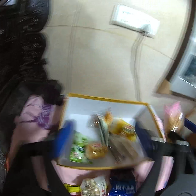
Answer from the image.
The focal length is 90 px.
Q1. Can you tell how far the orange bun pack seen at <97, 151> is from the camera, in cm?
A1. 25.1 cm.

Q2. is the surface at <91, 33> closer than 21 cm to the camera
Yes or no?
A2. No.

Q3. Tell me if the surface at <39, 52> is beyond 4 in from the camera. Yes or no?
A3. Yes.

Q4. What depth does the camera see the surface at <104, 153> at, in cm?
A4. 25.4 cm.

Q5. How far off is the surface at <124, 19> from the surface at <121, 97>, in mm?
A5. 387 mm.

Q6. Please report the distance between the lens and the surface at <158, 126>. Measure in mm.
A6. 270 mm.

